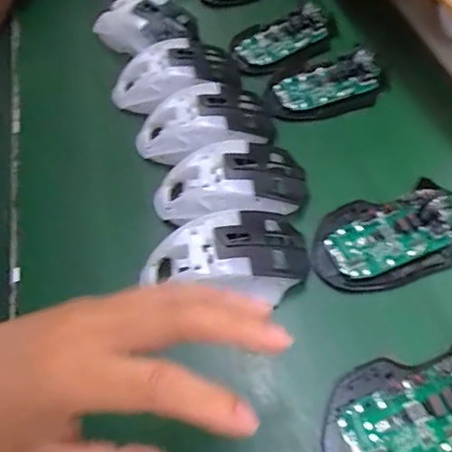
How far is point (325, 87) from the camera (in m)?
0.431
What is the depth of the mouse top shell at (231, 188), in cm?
37.8
